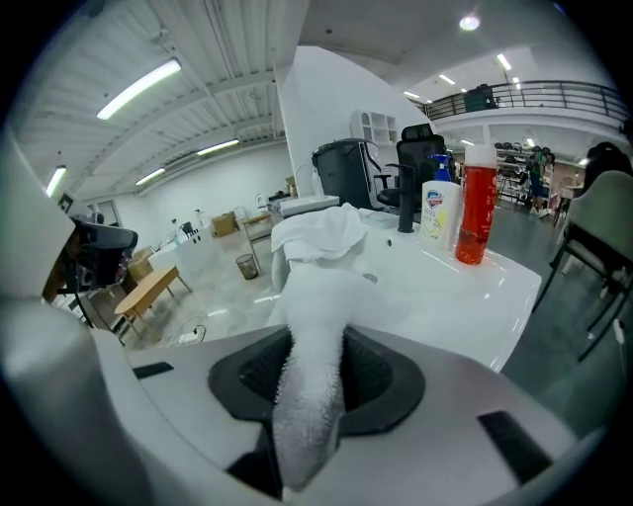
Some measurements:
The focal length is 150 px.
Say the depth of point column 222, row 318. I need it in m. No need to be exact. Looks like 1.22 metres.
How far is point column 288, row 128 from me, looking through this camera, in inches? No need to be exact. Roughly 60 inches from the viewpoint.
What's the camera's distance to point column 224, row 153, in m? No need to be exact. Roughly 3.87 metres from the viewpoint.
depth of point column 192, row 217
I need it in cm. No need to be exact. Its depth is about 444 centimetres.
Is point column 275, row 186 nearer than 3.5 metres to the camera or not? no
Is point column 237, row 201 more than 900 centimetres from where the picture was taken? no
